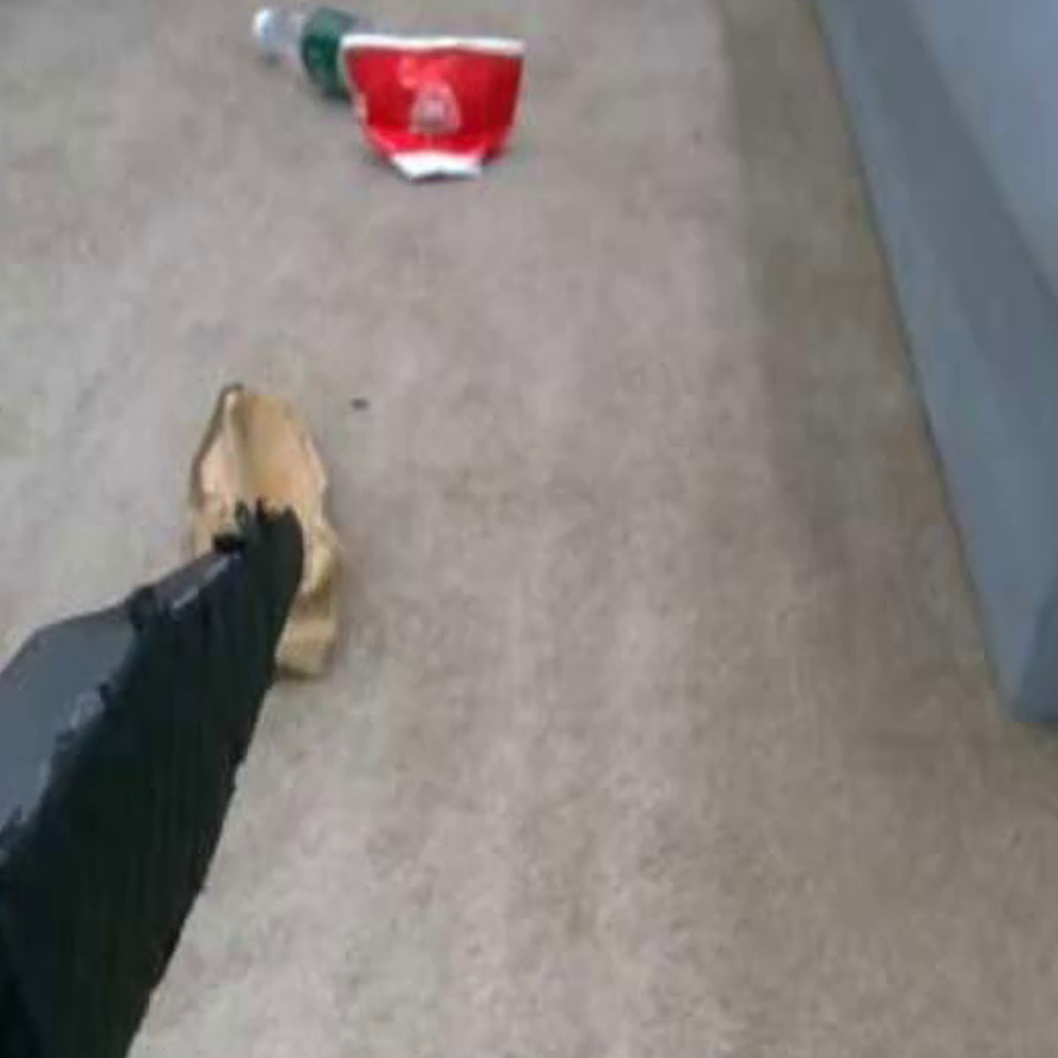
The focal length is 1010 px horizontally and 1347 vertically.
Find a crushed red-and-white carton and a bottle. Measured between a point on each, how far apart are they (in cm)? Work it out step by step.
Crushed red-and-white carton: at (432, 95), depth ~ 94.1 cm
Bottle: at (289, 33), depth ~ 106.2 cm
Gap in the image plane ~ 20.1 cm
Depth gap = 106.2 - 94.1 = 12.1 cm
Distance = sqrt(gap in the image plane**2 + depth gap**2) = sqrt(20.1**2 + 12.1**2) = 23.5 cm
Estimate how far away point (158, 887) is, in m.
0.086
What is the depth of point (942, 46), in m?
0.639
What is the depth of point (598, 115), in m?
1.065
